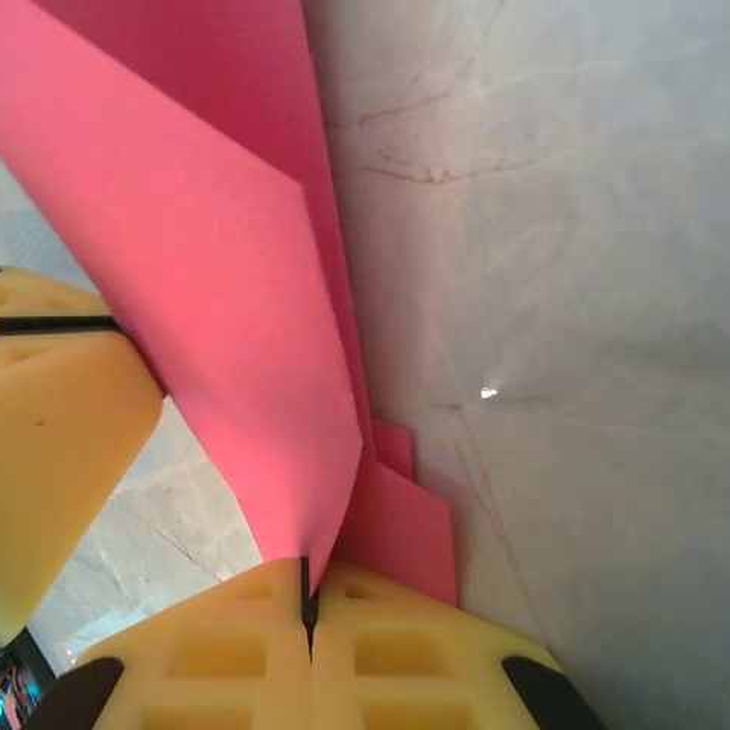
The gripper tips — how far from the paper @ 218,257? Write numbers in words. fifty-four millimetres
